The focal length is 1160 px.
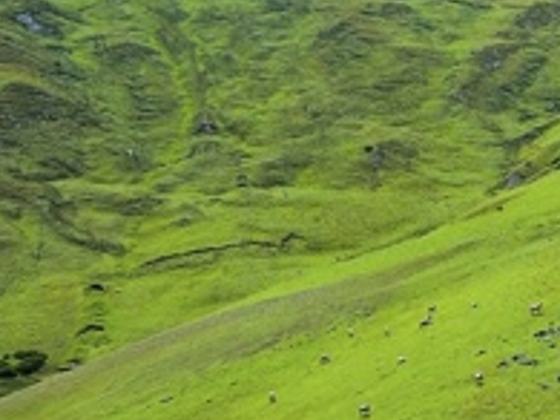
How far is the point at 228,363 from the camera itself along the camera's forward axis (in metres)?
70.8

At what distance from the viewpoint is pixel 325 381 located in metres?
60.4

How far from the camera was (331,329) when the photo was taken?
2798 inches

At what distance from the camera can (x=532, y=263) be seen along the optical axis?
218 ft

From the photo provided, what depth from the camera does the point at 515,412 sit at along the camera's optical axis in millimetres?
44505

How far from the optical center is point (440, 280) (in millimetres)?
73755

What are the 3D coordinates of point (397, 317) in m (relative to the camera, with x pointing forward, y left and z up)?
(68.11, -6.98, -6.39)

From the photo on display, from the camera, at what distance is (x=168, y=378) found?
7226 centimetres

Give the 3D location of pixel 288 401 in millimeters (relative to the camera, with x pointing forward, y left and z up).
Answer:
(59862, -474, -9948)

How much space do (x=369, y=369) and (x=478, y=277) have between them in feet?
45.7

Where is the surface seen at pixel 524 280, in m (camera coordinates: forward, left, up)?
(62.86, -13.35, -3.87)

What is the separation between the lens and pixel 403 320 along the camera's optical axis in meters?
66.8

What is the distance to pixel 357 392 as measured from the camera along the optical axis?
55544 millimetres
